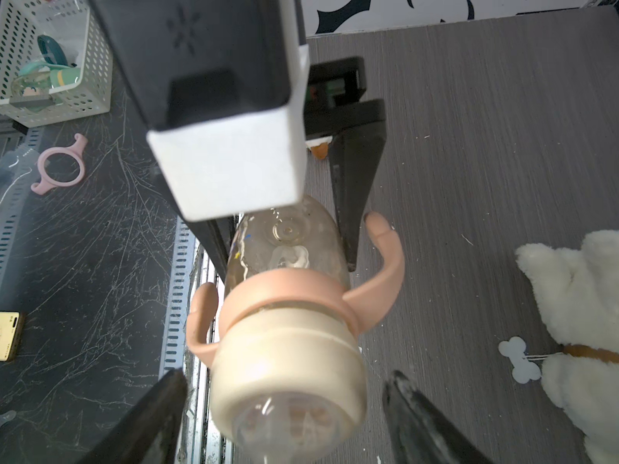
camera to point x=37, y=192 distance pls
Use millimeters.
487

depth check: point x=93, y=273 vs point x=576, y=261, which is farther
point x=93, y=273

Of point x=194, y=333 and point x=112, y=345, which sits deeper in the scene?
point x=112, y=345

What's the range from the camera to point x=486, y=88, in millimeters?
510

